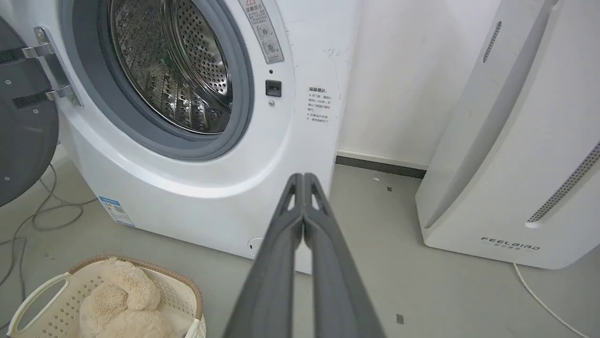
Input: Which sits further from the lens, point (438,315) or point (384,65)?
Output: point (384,65)
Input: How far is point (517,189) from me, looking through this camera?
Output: 47.8 cm
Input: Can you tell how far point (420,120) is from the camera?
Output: 79.5 cm
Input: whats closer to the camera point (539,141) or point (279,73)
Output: point (279,73)
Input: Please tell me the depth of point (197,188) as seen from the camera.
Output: 49.9 cm
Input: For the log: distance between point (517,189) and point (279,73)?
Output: 55.1 cm
